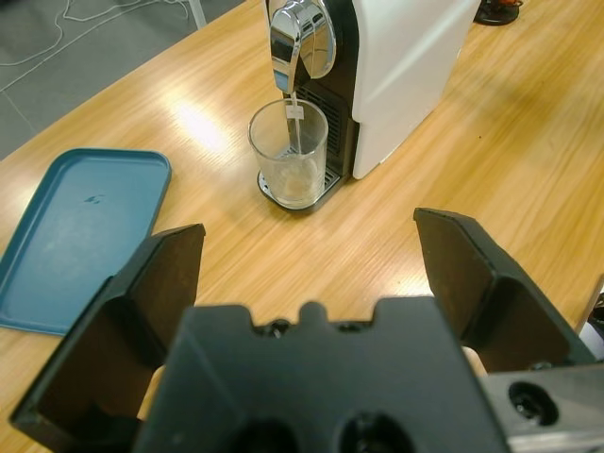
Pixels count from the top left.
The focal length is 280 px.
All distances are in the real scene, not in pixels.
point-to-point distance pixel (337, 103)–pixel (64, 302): 353 millimetres
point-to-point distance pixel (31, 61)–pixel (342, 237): 2609 millimetres
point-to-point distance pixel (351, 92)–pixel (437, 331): 221 millimetres
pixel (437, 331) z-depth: 52 millimetres
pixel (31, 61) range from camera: 1735 millimetres
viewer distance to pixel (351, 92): 224 millimetres
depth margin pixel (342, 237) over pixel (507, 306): 250 millimetres
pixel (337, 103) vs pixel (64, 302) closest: pixel (337, 103)
